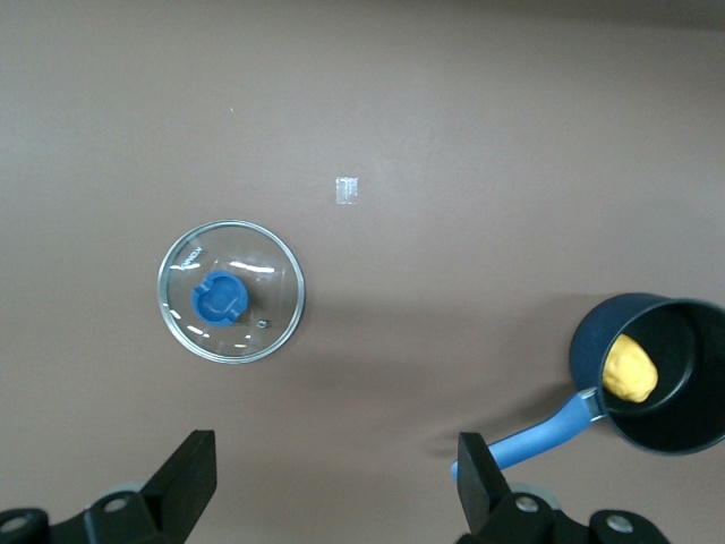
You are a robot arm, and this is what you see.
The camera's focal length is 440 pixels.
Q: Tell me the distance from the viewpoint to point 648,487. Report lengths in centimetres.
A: 55.5 cm
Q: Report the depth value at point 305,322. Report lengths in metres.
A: 0.529 m
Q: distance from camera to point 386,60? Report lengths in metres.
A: 0.496 m
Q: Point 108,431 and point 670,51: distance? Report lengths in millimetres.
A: 806 mm
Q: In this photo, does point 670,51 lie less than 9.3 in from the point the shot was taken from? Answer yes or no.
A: no
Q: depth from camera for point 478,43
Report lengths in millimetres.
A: 495 mm
